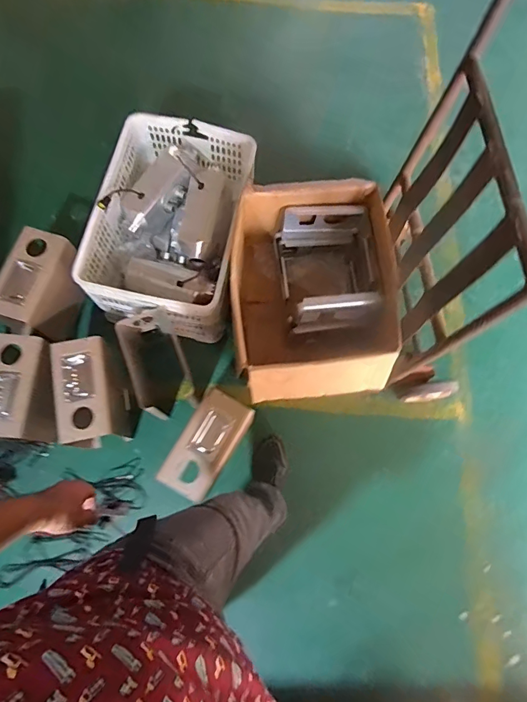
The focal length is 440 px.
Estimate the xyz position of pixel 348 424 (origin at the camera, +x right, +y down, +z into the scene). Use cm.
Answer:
(30.3, 26.1, 155.2)

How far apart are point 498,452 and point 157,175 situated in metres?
1.42

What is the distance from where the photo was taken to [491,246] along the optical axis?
0.86m

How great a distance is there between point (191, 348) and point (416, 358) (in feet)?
2.43

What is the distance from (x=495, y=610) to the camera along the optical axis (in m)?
1.34

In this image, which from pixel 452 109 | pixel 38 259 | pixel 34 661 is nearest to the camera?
pixel 34 661

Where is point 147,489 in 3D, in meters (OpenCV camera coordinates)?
(-0.362, 0.433, 1.366)

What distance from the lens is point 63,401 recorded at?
3.820 feet

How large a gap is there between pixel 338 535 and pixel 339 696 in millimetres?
429

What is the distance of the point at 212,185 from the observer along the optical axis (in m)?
1.37

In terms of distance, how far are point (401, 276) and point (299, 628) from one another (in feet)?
3.54

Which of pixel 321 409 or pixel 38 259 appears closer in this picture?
pixel 38 259

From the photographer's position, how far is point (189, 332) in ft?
4.68

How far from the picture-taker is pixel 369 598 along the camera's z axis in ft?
4.49

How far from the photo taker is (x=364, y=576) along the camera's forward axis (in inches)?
54.49

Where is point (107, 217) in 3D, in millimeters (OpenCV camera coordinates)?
(-481, -411, 1345)

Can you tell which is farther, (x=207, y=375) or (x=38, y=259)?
(x=207, y=375)

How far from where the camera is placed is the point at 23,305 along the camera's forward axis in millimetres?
1236

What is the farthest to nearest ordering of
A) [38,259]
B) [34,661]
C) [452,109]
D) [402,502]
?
[402,502], [38,259], [452,109], [34,661]

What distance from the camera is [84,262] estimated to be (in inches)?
49.06

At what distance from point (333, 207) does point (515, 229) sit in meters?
0.65

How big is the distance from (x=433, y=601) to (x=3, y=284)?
5.241 feet

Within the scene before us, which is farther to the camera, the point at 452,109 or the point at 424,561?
the point at 424,561
